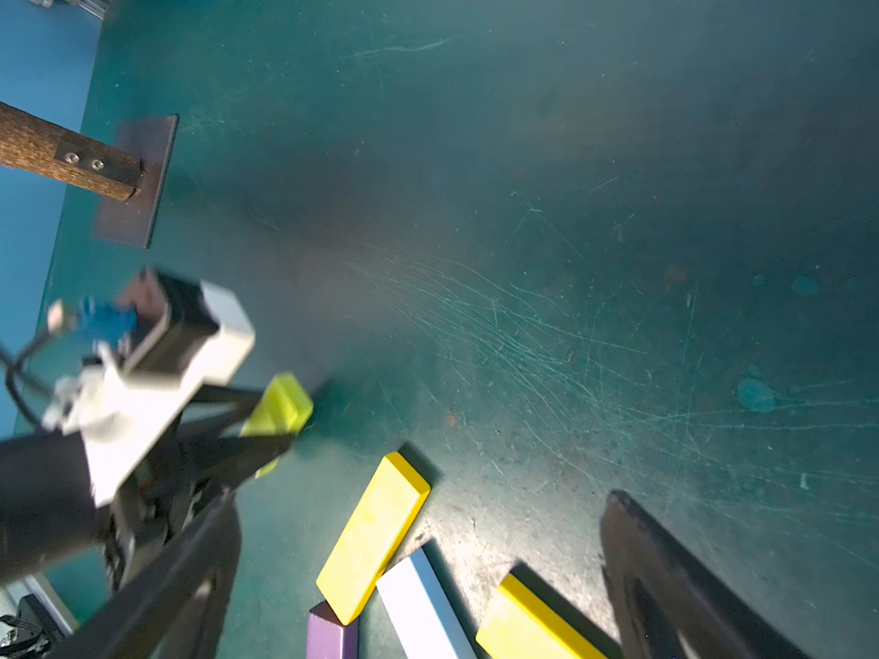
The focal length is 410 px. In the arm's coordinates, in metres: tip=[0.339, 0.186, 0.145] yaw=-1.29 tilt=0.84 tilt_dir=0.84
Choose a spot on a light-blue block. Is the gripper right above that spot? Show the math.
Light-blue block: pixel (429, 630)
Where the gripper would land: (546, 461)
Error right in the picture: about -0.063 m
Error up in the picture: about -0.083 m
Picture right, in the arm's axes = (cos(yaw), sin(yaw)) = (cos(-1.29), sin(-1.29)) = (0.277, -0.961)
Picture up, in the arm's axes = (-sin(yaw), cos(yaw)) = (0.961, 0.277)
Move = error right * picture right + error up * picture up = -0.063 * (0.277, -0.961) + (-0.083) * (0.961, 0.277) = (-0.097, 0.038) m
New position = tip + move = (0.339, 0.186) + (-0.097, 0.038) = (0.242, 0.224) m
Length of the move = sqrt((-0.097)^2 + 0.038^2) = 0.104 m
Lined up (within 0.02 m)? 0.104 >= 0.02, so no
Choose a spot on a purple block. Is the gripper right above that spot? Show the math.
Purple block: pixel (332, 641)
Where the gripper would land: (546, 461)
Error right in the picture: about -0.128 m
Error up in the picture: about -0.102 m
Picture right, in the arm's axes = (cos(yaw), sin(yaw)) = (cos(-1.29), sin(-1.29)) = (0.277, -0.961)
Picture up, in the arm's axes = (-sin(yaw), cos(yaw)) = (0.961, 0.277)
Move = error right * picture right + error up * picture up = -0.128 * (0.277, -0.961) + (-0.102) * (0.961, 0.277) = (-0.133, 0.095) m
New position = tip + move = (0.339, 0.186) + (-0.133, 0.095) = (0.206, 0.281) m
Length of the move = sqrt((-0.133)^2 + 0.095^2) = 0.163 m
Lined up (within 0.02 m)? 0.163 >= 0.02, so no
